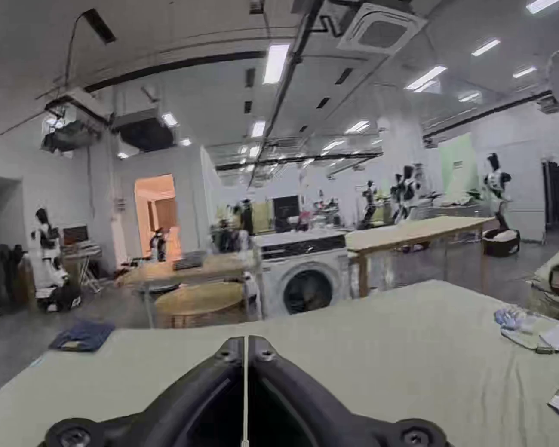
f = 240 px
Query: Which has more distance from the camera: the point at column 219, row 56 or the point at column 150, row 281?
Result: The point at column 219, row 56.
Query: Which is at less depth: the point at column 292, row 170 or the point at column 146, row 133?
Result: The point at column 146, row 133.
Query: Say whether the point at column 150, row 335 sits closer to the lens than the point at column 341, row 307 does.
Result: Yes.
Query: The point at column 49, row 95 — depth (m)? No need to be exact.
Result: ~2.9 m.
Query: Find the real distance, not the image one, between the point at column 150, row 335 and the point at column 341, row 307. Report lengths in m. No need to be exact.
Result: ~0.9 m.
